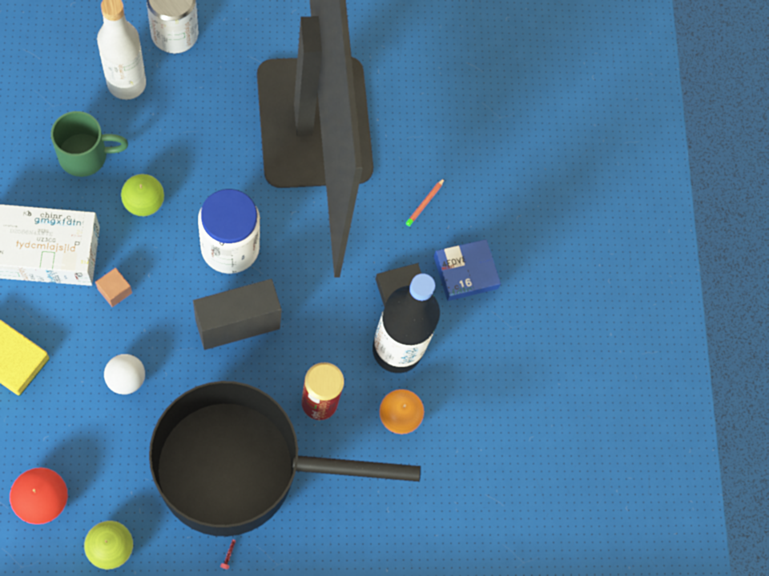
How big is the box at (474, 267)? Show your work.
Real size ≈ 8.5 cm
Edges: (440, 276), (493, 263)
Apparent size = √((493 - 440)² + (276 - 263)²) = 55 px
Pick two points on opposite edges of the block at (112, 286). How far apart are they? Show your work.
Real size ≈ 4.3 cm
Edges: (105, 275), (122, 299)
Apparent size = √((122 - 105)² + (299 - 275)²) = 29 px
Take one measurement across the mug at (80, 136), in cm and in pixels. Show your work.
Real size ≈ 9.3 cm
Edges: (63, 114), (102, 164)
Apparent size = √((102 - 63)² + (164 - 114)²) = 63 px
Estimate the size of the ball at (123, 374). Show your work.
Real size ≈ 5.5 cm
Edges: (110, 388), (138, 360)
Apparent size = √((138 - 110)² + (388 - 360)²) = 40 px
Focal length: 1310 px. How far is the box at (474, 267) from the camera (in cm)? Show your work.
Distance from the camera = focal length · real size / apparent size = 1310 · 8.5 / 55 = 202.5 cm
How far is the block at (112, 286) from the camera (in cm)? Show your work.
Distance from the camera = focal length · real size / apparent size = 1310 · 4.3 / 29 = 194.2 cm
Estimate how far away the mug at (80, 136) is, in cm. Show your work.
Distance from the camera = focal length · real size / apparent size = 1310 · 9.3 / 63 = 193.4 cm
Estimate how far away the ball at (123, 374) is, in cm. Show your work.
Distance from the camera = focal length · real size / apparent size = 1310 · 5.5 / 40 = 180.1 cm
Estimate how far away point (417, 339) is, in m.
1.77
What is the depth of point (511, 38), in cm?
213.5
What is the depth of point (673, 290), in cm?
202.3
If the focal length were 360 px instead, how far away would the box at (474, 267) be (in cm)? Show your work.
Distance from the camera = focal length · real size / apparent size = 360 · 8.5 / 55 = 55.6 cm
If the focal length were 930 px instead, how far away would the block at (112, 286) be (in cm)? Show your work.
Distance from the camera = focal length · real size / apparent size = 930 · 4.3 / 29 = 137.9 cm
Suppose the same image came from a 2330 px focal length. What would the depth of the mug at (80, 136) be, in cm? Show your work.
Distance from the camera = focal length · real size / apparent size = 2330 · 9.3 / 63 = 344.0 cm
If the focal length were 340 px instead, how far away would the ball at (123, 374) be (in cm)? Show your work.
Distance from the camera = focal length · real size / apparent size = 340 · 5.5 / 40 = 46.8 cm
